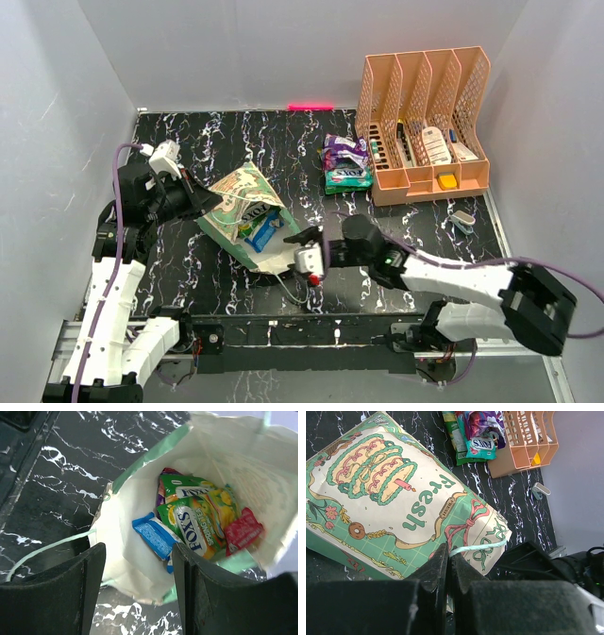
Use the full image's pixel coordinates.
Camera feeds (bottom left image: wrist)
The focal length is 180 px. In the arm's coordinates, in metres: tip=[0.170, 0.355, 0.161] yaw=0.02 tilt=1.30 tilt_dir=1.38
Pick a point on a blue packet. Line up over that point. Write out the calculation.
Blue packet: at (156, 537)
Going straight down, the gripper lands at: (80, 565)
Error right in the image ≈ 0.104 m
Error up in the image ≈ 0.048 m
Image right, in the arm's axes = (cos(yaw), sin(yaw)) = (cos(0.02), sin(0.02)) = (1.000, 0.020)
Image up, in the arm's axes = (-sin(yaw), cos(yaw)) = (-0.020, 1.000)
Move = error right · image right + error up · image up = 0.104 · (1.000, 0.020) + 0.048 · (-0.020, 1.000) = (0.103, 0.050) m
New position = tip + move = (0.170, 0.355) + (0.103, 0.050) = (0.273, 0.405) m
Distance to move = √(0.103² + 0.050²) = 0.114 m
Lined up to begin with (within 0.02 m)? 0.114 ≥ 0.02, so no
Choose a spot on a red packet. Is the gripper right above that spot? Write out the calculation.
Red packet: at (244, 532)
Going straight down, the gripper lands at: (80, 565)
Error right in the image ≈ 0.227 m
Error up in the image ≈ 0.057 m
Image right, in the arm's axes = (cos(yaw), sin(yaw)) = (cos(0.02), sin(0.02)) = (1.000, 0.020)
Image up, in the arm's axes = (-sin(yaw), cos(yaw)) = (-0.020, 1.000)
Move = error right · image right + error up · image up = 0.227 · (1.000, 0.020) + 0.057 · (-0.020, 1.000) = (0.226, 0.062) m
New position = tip + move = (0.170, 0.355) + (0.226, 0.062) = (0.396, 0.417) m
Distance to move = √(0.226² + 0.062²) = 0.234 m
Lined up (within 0.02 m)? 0.234 ≥ 0.02, so no
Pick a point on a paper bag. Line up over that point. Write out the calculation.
Paper bag: at (135, 569)
Going straight down, the gripper lands at: (80, 565)
Error right in the image ≈ 0.069 m
Error up in the image ≈ -0.004 m
Image right, in the arm's axes = (cos(yaw), sin(yaw)) = (cos(0.02), sin(0.02)) = (1.000, 0.020)
Image up, in the arm's axes = (-sin(yaw), cos(yaw)) = (-0.020, 1.000)
Move = error right · image right + error up · image up = 0.069 · (1.000, 0.020) + (-0.004) · (-0.020, 1.000) = (0.069, -0.003) m
New position = tip + move = (0.170, 0.355) + (0.069, -0.003) = (0.239, 0.352) m
Distance to move = √(0.069² + (-0.003)²) = 0.069 m
Lined up to begin with (within 0.02 m)? 0.069 ≥ 0.02, so no
